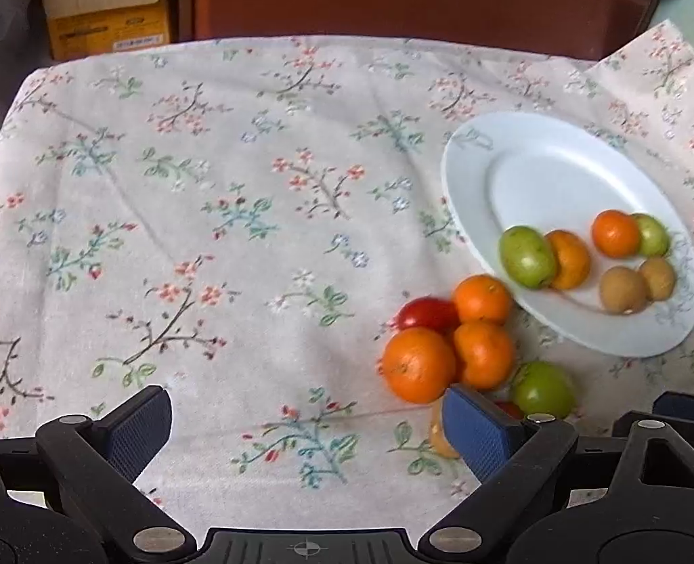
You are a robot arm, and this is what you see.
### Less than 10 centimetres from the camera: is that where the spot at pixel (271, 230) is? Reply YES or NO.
NO

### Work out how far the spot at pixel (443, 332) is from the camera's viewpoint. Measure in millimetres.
232 millimetres, roughly.

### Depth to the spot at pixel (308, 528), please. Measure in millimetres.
The depth is 183 millimetres.

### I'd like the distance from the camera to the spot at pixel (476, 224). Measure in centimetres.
It's 27.9 centimetres away.

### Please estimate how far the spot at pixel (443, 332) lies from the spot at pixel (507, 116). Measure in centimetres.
They're about 20.2 centimetres apart.

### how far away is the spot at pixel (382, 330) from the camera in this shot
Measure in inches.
Looks like 9.6 inches.

